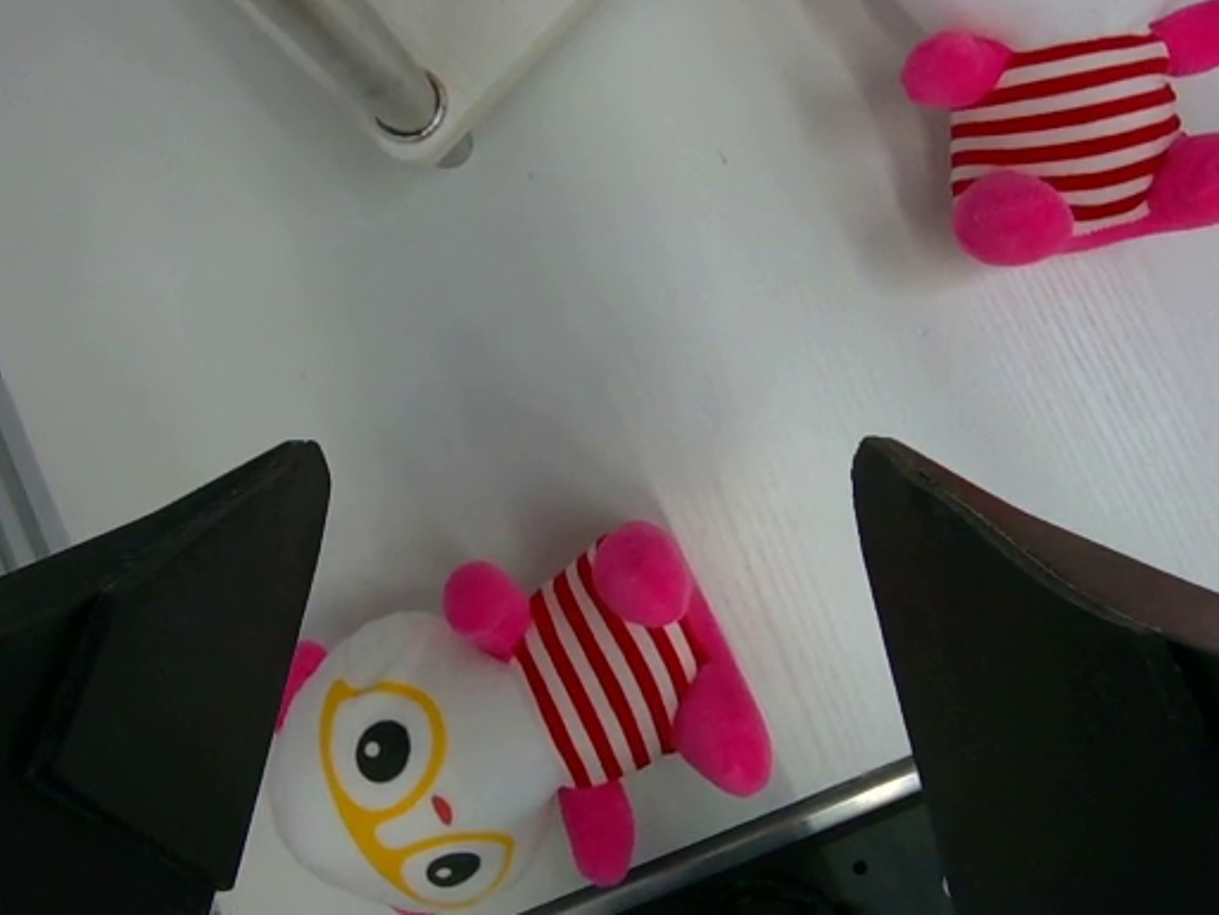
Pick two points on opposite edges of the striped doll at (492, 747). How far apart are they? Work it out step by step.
Actual span ≈ 18.1 cm
Edges: (291, 845), (721, 637)
Span in pixels = √((721 − 291)² + (845 − 637)²) = 478 px
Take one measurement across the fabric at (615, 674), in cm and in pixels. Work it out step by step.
Actual span ≈ 7.9 cm
Edges: (568, 572), (654, 757)
Span in pixels = √((654 − 568)² + (757 − 572)²) = 204 px
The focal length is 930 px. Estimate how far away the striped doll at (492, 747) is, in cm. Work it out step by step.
Depth = focal length × actual span ÷ span in pixels = 930 × 18.1 ÷ 478 = 35.2 cm
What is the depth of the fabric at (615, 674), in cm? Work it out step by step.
Depth = focal length × actual span ÷ span in pixels = 930 × 7.9 ÷ 204 = 36.0 cm
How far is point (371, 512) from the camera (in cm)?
42.2
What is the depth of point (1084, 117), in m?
0.341
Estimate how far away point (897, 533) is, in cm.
12.8
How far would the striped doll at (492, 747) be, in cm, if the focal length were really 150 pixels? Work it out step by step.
Depth = focal length × actual span ÷ span in pixels = 150 × 18.1 ÷ 478 = 5.7 cm
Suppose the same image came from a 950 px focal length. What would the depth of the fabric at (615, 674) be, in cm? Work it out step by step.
Depth = focal length × actual span ÷ span in pixels = 950 × 7.9 ÷ 204 = 36.8 cm
